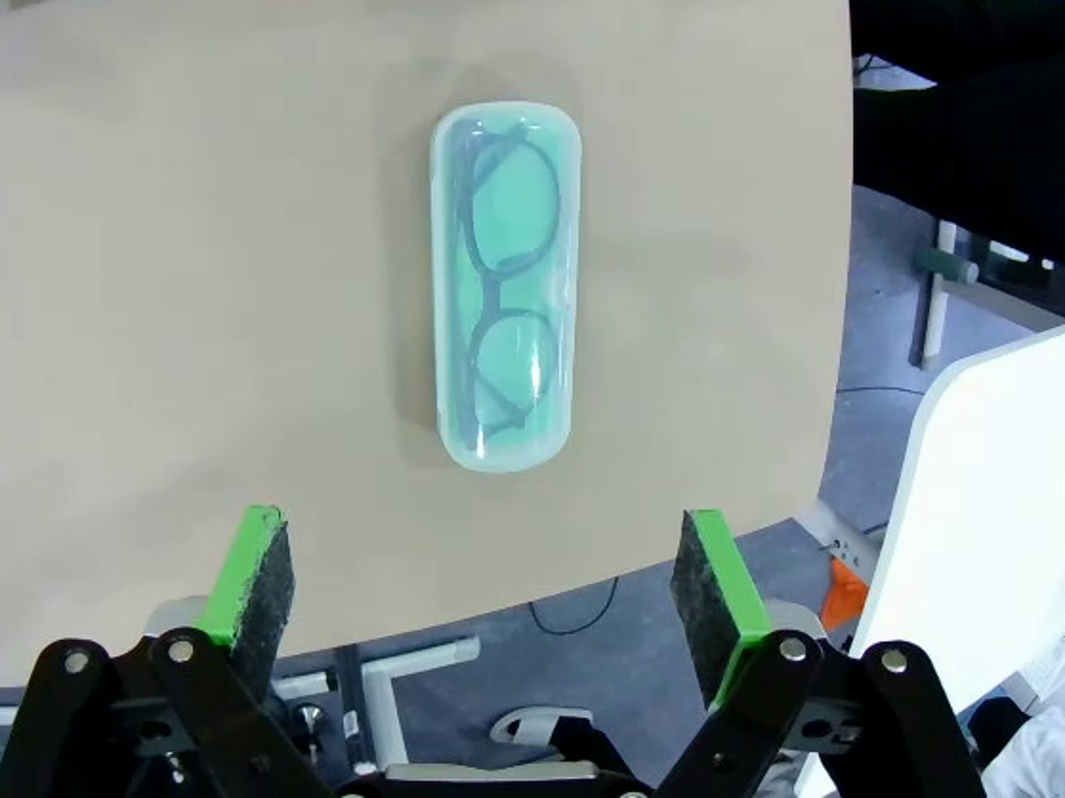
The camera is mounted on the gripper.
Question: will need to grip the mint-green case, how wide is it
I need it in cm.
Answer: around 6.4 centimeters

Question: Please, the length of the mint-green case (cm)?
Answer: around 16.5 centimeters

